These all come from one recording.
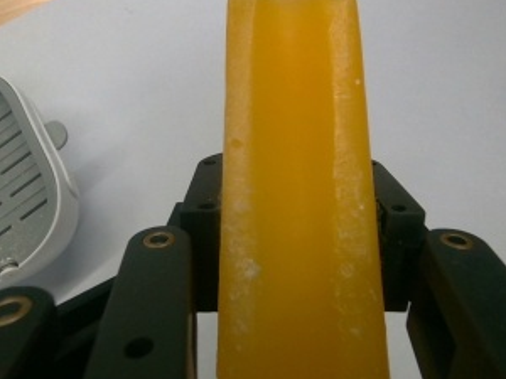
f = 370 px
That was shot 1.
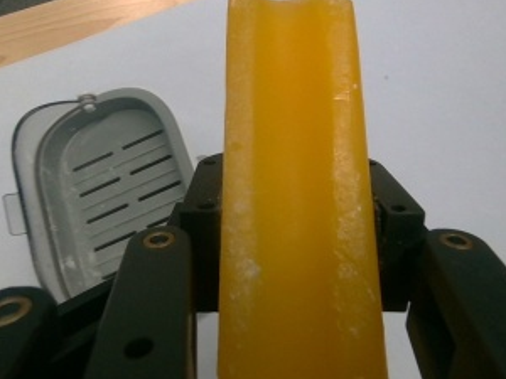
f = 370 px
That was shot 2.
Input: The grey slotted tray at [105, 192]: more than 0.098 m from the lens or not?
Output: Yes.
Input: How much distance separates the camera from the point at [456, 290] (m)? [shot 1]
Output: ~0.061 m.
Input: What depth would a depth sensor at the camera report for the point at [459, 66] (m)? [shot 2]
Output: ~0.294 m.
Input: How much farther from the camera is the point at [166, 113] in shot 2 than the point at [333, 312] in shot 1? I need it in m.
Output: 0.130 m.
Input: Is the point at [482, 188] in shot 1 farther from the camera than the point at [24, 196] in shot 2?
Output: Yes.
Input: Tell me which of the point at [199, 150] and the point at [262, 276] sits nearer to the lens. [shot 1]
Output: The point at [262, 276].
